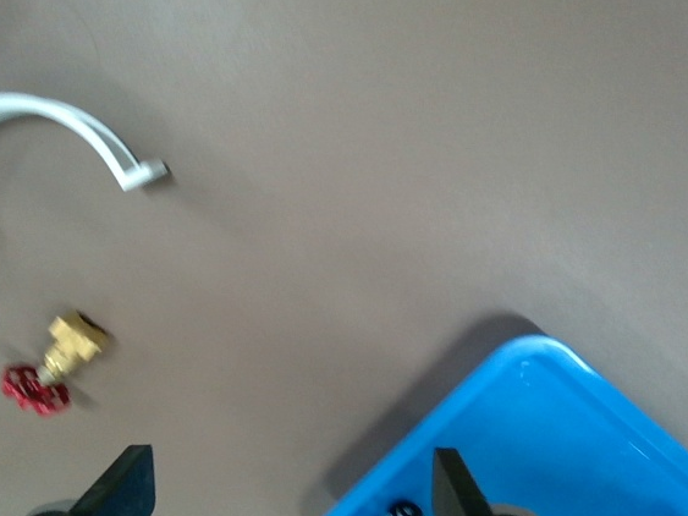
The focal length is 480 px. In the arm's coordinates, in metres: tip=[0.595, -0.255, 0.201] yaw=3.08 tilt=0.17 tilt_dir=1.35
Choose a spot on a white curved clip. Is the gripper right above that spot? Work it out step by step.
White curved clip: pixel (20, 105)
Going straight down, the gripper lands at: (316, 307)
Gap right in the image ≈ -0.189 m
Gap up in the image ≈ 0.148 m
Image right, in the arm's axes = (cos(yaw), sin(yaw)) = (cos(3.08), sin(3.08)) = (-0.998, 0.062)
Image up, in the arm's axes = (-sin(yaw), cos(yaw)) = (-0.062, -0.998)
Move = gap right * image right + gap up * image up = -0.189 * (-0.998, 0.062) + 0.148 * (-0.062, -0.998) = (0.179, -0.159) m
Goal = tip + move = (0.595, -0.255) + (0.179, -0.159) = (0.774, -0.414) m
Distance to move = sqrt(0.179^2 + (-0.159)^2) = 0.239 m
Lined up (within 0.02 m)? 0.239 >= 0.02, so no
